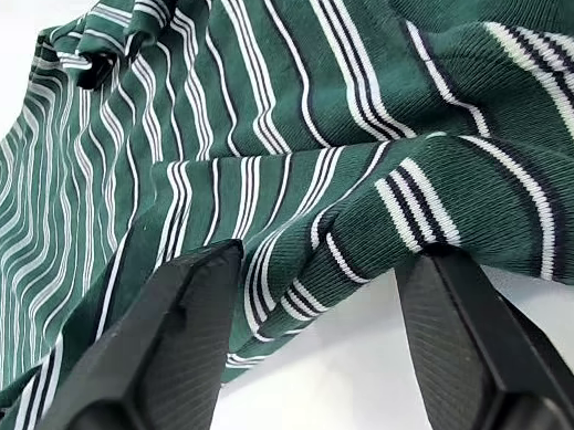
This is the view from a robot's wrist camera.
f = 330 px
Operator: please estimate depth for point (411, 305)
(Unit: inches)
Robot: 3.0 inches
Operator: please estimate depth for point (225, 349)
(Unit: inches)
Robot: 3.1 inches
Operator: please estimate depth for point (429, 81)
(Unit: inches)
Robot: 3.5 inches
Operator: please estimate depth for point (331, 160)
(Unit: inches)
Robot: 4.3 inches
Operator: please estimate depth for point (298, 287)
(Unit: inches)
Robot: 3.5 inches
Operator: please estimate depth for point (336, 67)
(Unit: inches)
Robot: 4.7 inches
